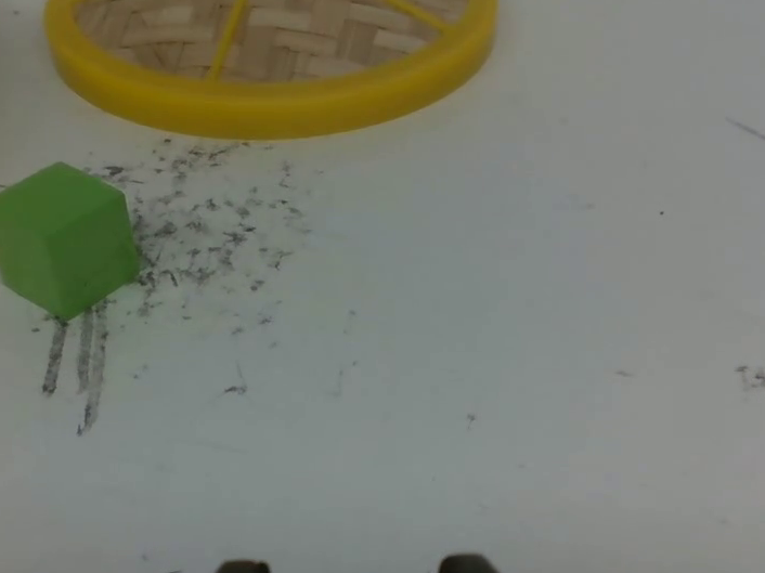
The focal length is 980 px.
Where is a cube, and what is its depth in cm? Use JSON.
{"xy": [62, 236], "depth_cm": 31.7}
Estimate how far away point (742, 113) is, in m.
0.416
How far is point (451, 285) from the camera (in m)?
0.341
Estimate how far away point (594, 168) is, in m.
0.391
